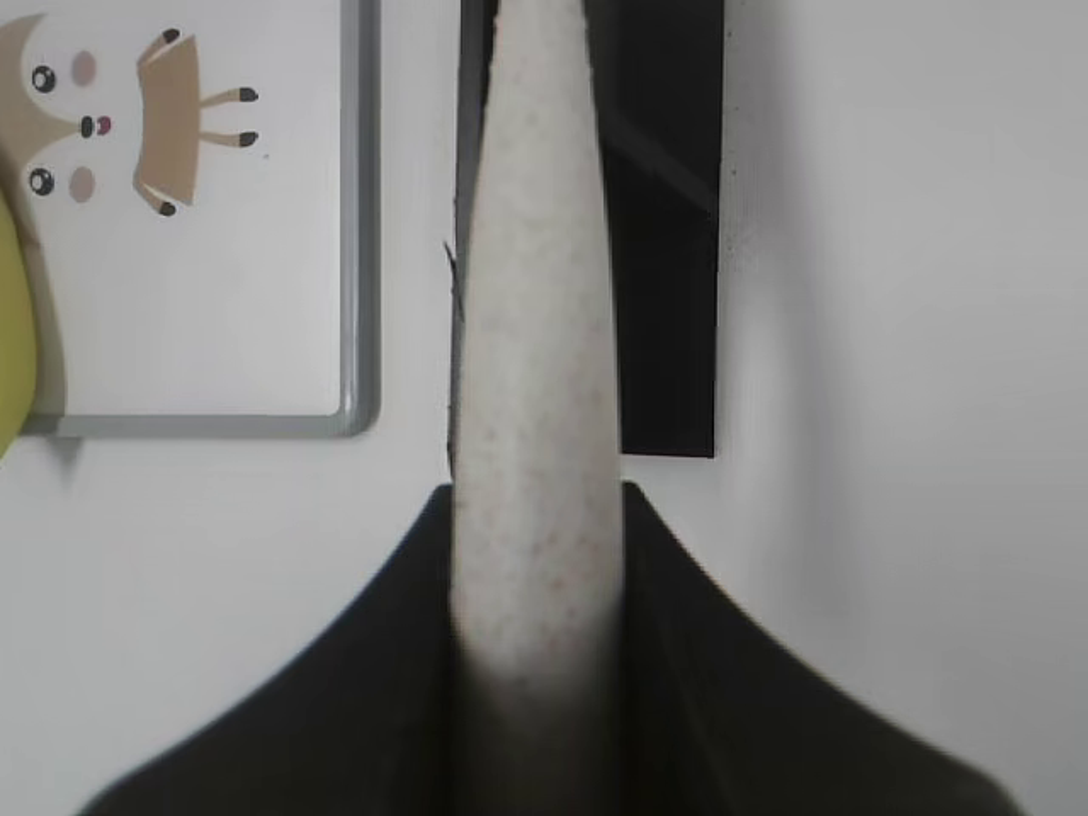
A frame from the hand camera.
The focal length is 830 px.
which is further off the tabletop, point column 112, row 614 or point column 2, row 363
point column 2, row 363
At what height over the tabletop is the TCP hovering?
approx. 14.9 cm
